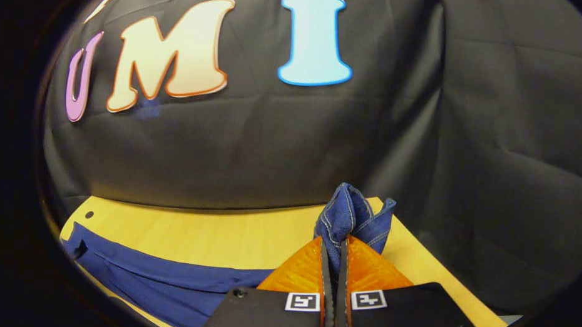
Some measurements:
- distance point (494, 213) and point (282, 47)
I need it in centimetres.
- Around 75.9 cm, point to point.
- Say how far point (181, 255) is from point (501, 181). I need it in centimetres.
- My estimate is 80.6 cm.
- How far do you reckon point (191, 220) is from point (265, 256), in centimetres?
- Around 22.0 cm.
- Depth to point (282, 47), please. I need it in centimetres.
- The depth is 34.8 cm.
